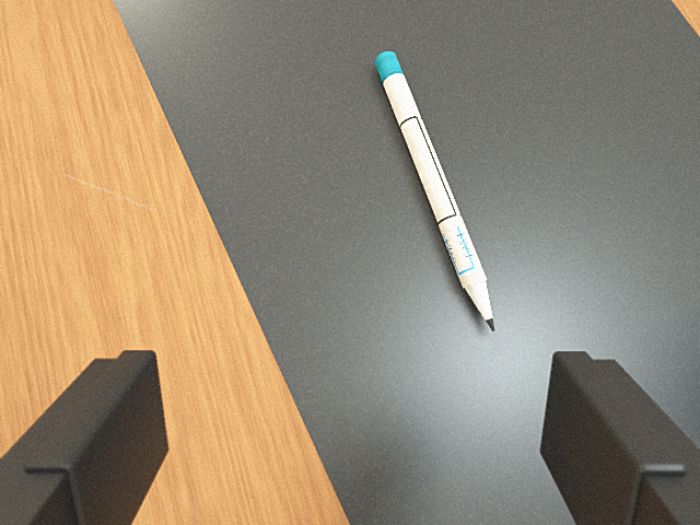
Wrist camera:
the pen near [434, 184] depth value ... 18 centimeters
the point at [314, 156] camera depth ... 18 centimeters
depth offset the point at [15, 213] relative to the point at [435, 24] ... -5 centimeters
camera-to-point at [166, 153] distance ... 18 centimeters
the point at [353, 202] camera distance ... 18 centimeters
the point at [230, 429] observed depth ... 15 centimeters
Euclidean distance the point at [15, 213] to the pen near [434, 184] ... 13 centimeters
